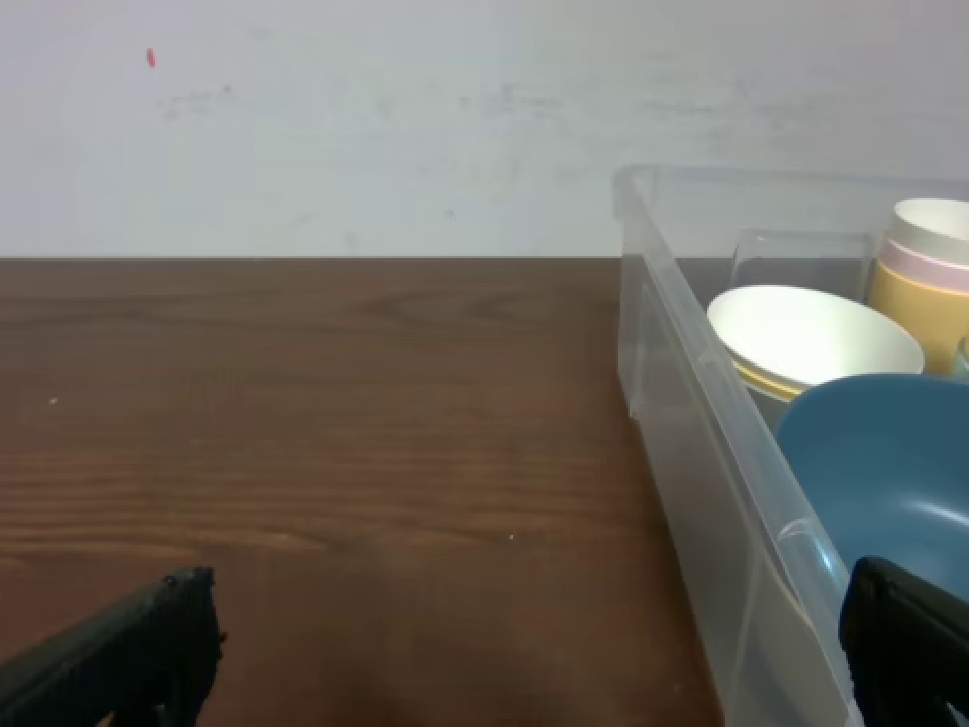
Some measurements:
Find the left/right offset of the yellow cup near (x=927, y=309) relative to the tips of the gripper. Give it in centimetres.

24.0cm right.

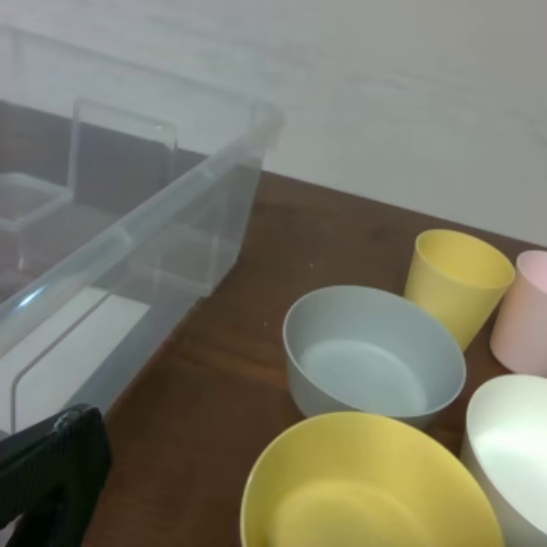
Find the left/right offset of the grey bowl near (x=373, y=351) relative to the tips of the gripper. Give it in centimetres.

2.6cm right.

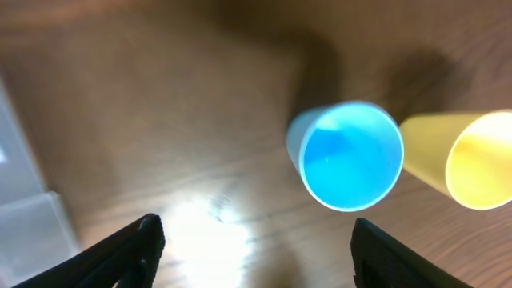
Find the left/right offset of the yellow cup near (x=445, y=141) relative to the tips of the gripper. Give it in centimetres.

14.6cm right.

